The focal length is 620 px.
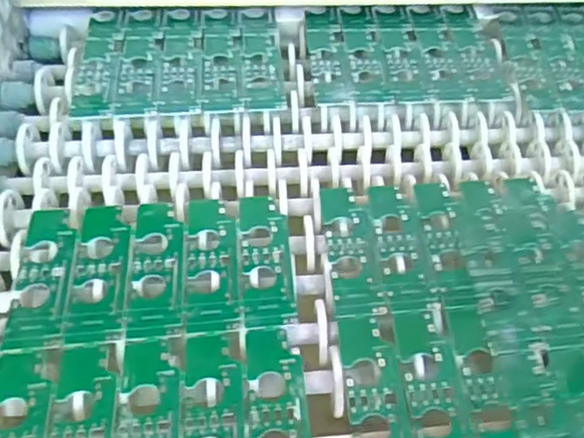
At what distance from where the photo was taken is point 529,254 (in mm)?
399

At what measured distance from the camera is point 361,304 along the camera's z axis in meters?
0.38

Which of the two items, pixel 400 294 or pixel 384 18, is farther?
pixel 384 18

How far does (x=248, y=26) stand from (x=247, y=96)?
0.11 meters

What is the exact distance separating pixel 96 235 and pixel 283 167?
14.6 cm

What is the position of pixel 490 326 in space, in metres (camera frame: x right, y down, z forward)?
(0.121, 0.066, 0.368)

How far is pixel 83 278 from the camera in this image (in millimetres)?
396

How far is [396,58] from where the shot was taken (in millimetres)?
550

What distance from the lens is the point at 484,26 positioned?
58.8 cm

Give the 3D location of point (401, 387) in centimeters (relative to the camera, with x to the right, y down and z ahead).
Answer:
(6.2, 9.5, 34.4)

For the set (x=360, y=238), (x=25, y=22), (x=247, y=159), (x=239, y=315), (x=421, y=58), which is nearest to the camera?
(x=239, y=315)

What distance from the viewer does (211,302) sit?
0.38m

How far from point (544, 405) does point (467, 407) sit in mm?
43

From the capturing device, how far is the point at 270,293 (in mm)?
385

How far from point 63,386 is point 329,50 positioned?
358mm

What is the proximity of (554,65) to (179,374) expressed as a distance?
0.43m

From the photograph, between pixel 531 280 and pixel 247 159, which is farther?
pixel 247 159

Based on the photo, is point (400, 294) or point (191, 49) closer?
point (400, 294)

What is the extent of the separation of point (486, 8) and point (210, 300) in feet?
1.41

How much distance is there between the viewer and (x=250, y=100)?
50.6 cm

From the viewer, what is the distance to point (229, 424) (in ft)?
1.09

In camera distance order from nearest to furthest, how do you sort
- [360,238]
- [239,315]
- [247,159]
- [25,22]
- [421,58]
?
[239,315], [360,238], [247,159], [421,58], [25,22]

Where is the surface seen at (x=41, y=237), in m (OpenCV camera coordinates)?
(-0.164, 0.012, 0.420)
